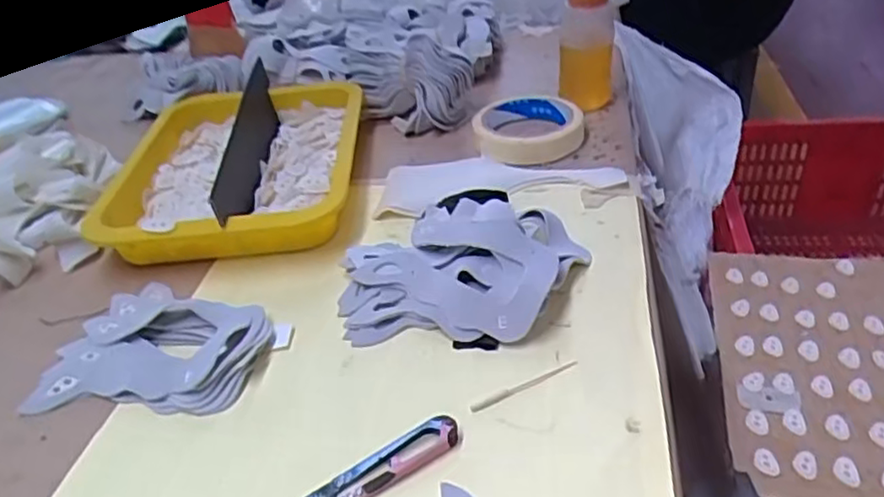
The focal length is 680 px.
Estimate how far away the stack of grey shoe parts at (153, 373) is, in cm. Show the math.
Opposite edges: (19, 411), (272, 324)
Physical span: about 17.3 cm
Apparent span = sqrt((272 - 19)^2 + (411 - 324)^2) = 268 px
Distance = focal length * physical span / apparent span = 680 * 17.3 / 268 = 43.9 cm
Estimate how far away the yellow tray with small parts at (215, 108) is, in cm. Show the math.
Opposite edges: (84, 216), (349, 190)
Physical span: about 23.5 cm
Apparent span = sqrt((349 - 84)^2 + (216 - 190)^2) = 266 px
Distance = focal length * physical span / apparent span = 680 * 23.5 / 266 = 60.1 cm
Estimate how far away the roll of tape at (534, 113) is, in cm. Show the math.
Opposite edges: (474, 135), (584, 125)
Physical span: about 10.3 cm
Apparent span = sqrt((584 - 474)^2 + (135 - 125)^2) = 110 px
Distance = focal length * physical span / apparent span = 680 * 10.3 / 110 = 63.7 cm
